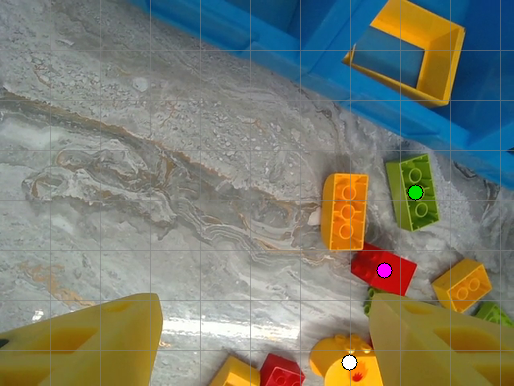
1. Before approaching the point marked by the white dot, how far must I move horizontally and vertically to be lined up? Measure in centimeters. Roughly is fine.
7 centimetres to the right, then 17 centimetres down.
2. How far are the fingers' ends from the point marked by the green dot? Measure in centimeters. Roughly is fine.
24 centimetres.
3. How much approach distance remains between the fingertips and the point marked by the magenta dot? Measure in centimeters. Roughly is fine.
14 centimetres.
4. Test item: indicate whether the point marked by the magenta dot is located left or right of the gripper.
Right.
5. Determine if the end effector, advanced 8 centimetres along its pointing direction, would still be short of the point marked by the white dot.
Yes.
